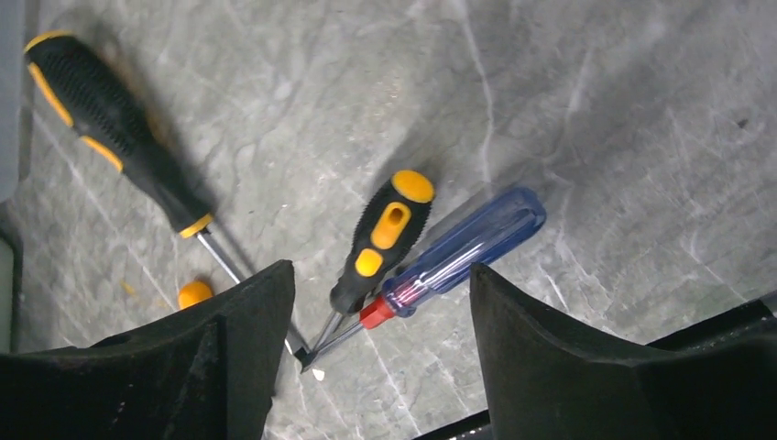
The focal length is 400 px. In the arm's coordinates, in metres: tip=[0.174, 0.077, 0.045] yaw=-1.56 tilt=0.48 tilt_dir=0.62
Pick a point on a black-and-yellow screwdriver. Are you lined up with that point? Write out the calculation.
Black-and-yellow screwdriver: pixel (383, 231)
Spot straight below the gripper: (392, 247)
Gap right in the image ≈ -0.004 m
Gap up in the image ≈ 0.007 m
Image right, in the arm's axes = (cos(yaw), sin(yaw)) = (cos(-1.56), sin(-1.56)) = (0.011, -1.000)
Image up, in the arm's axes = (-sin(yaw), cos(yaw)) = (1.000, 0.011)
Move = gap right × image right + gap up × image up = -0.004 × (0.011, -1.000) + 0.007 × (1.000, 0.011) = (0.007, 0.004) m
New position = tip + move = (0.174, 0.077) + (0.007, 0.004) = (0.181, 0.081) m
Length of the move = √(0.007² + 0.004²) = 0.008 m
Lined up (within 0.02 m)? 0.008 < 0.02, so yes
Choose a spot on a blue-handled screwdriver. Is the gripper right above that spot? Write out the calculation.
Blue-handled screwdriver: pixel (469, 240)
Spot straight below the gripper: (392, 247)
Gap right in the image ≈ 0.029 m
Gap up in the image ≈ 0.003 m
Image right, in the arm's axes = (cos(yaw), sin(yaw)) = (cos(-1.56), sin(-1.56)) = (0.011, -1.000)
Image up, in the arm's axes = (-sin(yaw), cos(yaw)) = (1.000, 0.011)
Move = gap right × image right + gap up × image up = 0.029 × (0.011, -1.000) + 0.003 × (1.000, 0.011) = (0.003, -0.029) m
New position = tip + move = (0.174, 0.077) + (0.003, -0.029) = (0.177, 0.048) m
Length of the move = √(0.003² + (-0.029)²) = 0.029 m
Lined up (within 0.02 m)? 0.029 ≥ 0.02, so no
